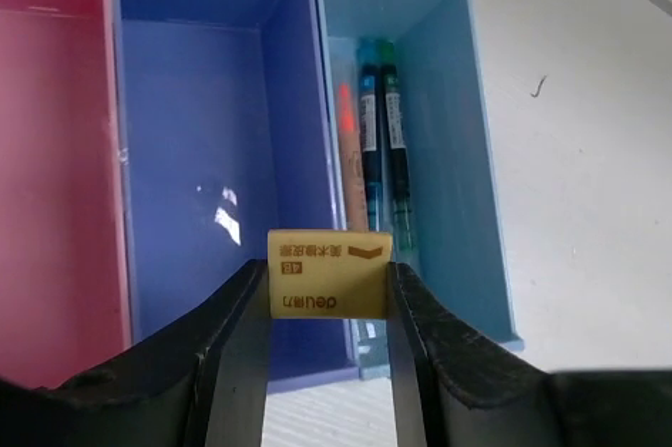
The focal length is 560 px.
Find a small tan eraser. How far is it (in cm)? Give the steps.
Location: (329, 272)
Edges: (330, 231), (330, 318)
Size in pixels = 318 - 231 = 87 px
Real size ~ 2.3 cm
Distance from the camera = focal length * real size / size in pixels = 560 * 2.3 / 87 = 14.8 cm
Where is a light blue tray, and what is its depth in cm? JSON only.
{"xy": [483, 148], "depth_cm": 24.0}
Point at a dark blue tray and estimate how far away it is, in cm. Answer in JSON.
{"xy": [198, 120], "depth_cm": 25.9}
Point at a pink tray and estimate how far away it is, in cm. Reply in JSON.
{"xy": [6, 120], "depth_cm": 22.8}
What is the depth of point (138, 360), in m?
0.082
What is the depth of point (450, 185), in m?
0.263
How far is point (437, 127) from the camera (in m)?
0.269
